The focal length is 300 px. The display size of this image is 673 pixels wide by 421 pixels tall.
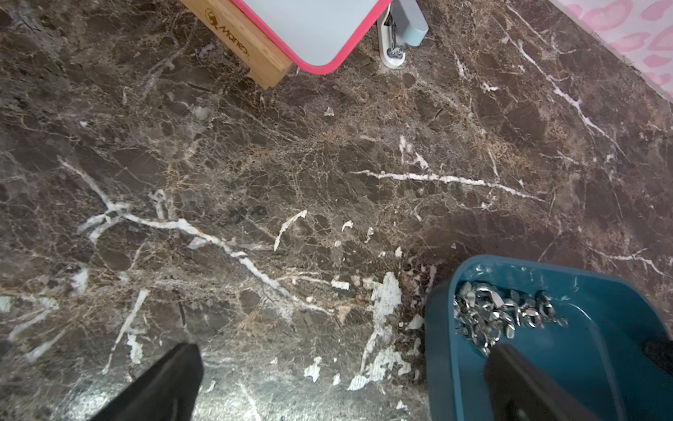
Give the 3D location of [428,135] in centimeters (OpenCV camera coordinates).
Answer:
(10.0, -7.8, 32.3)

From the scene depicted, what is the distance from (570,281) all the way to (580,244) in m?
0.152

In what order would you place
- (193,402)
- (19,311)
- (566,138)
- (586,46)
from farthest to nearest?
(586,46) > (566,138) > (19,311) > (193,402)

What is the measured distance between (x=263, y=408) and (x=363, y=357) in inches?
3.61

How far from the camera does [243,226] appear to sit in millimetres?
252

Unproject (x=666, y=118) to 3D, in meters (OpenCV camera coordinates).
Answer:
(0.591, -0.155, 0.519)

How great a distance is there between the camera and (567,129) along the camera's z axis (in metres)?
0.412

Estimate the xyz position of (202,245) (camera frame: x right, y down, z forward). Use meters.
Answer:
(-0.104, 0.025, 0.241)

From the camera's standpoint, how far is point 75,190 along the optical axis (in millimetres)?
212

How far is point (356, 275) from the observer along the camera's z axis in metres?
0.287

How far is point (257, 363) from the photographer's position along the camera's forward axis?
25.4 cm

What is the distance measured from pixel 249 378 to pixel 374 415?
0.399ft

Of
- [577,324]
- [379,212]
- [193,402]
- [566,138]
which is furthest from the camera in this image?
[566,138]

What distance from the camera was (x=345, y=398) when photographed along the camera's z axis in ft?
0.918

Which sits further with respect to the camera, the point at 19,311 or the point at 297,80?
the point at 297,80

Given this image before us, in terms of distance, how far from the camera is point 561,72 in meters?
0.414

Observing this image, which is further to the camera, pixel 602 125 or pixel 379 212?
pixel 602 125

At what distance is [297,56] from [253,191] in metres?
0.107

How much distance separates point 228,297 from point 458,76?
1.067 feet

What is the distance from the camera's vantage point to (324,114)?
0.921ft

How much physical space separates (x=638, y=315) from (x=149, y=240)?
17.66 inches

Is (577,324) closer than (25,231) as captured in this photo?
No

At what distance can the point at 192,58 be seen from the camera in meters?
0.241
